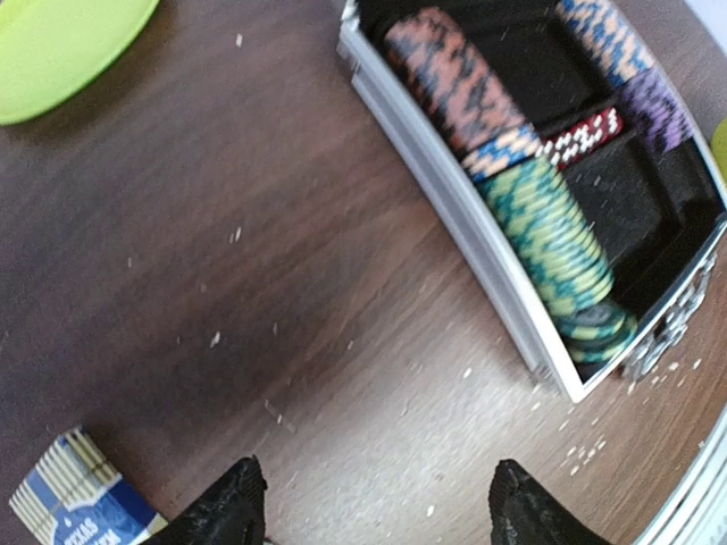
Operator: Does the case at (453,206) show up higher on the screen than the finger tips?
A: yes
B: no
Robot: A
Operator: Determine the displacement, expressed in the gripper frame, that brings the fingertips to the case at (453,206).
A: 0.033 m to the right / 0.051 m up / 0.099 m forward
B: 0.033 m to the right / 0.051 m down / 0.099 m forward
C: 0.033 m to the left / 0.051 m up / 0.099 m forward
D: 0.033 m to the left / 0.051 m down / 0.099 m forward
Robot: A
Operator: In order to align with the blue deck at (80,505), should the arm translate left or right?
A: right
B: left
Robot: B
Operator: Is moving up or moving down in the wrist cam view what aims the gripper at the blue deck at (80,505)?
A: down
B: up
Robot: A
